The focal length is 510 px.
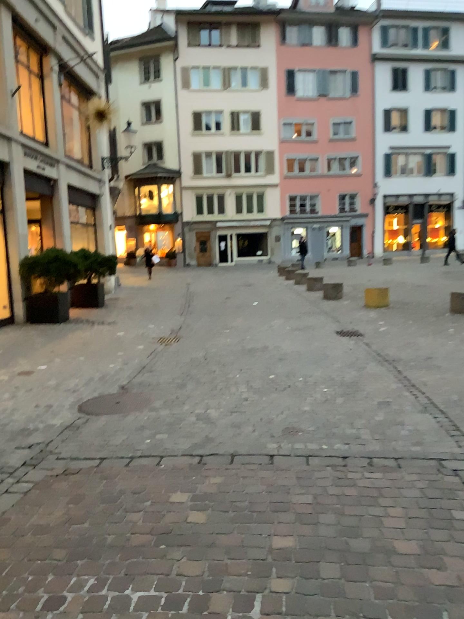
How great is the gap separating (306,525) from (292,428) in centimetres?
131

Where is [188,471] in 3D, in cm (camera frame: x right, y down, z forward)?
(-26, 102, 309)

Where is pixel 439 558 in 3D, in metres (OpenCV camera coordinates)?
(0.88, 1.08, 2.17)

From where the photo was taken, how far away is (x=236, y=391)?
4.75 metres

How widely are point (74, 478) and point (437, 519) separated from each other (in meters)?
2.03

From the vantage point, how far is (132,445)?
11.8ft

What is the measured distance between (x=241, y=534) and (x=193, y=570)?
1.09 ft

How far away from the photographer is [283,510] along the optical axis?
259 cm

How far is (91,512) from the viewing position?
267cm

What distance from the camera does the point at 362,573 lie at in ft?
6.79

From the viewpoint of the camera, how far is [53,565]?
224cm

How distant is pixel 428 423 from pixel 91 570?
2.60 m

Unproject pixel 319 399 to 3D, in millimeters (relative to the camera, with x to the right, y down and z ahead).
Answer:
(757, 827, 4406)

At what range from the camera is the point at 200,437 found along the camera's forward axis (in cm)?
365

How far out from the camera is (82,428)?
158 inches

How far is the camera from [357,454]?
10.6 feet
